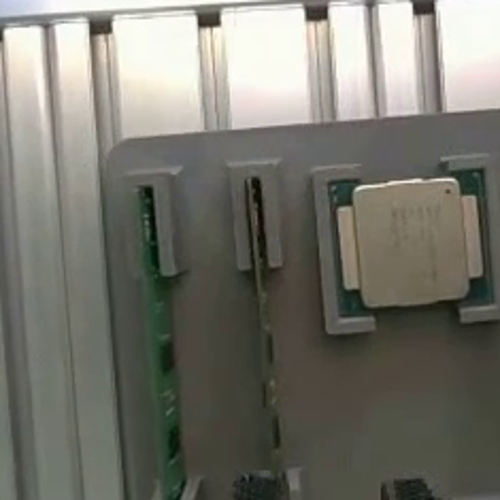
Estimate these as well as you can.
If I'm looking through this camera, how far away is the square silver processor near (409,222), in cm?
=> Roughly 29.1 centimeters
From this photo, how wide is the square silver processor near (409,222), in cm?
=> Roughly 3.9 centimeters
